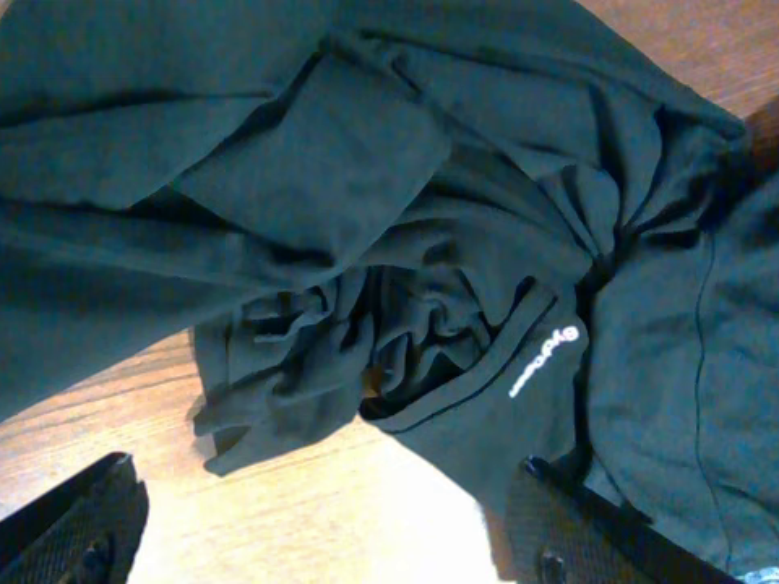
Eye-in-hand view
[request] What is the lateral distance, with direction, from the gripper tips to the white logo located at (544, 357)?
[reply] Right by 11.8 cm
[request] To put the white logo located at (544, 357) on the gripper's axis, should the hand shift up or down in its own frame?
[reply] Down
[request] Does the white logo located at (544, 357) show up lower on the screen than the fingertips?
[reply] No
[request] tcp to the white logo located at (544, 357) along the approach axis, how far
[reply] 17.3 cm
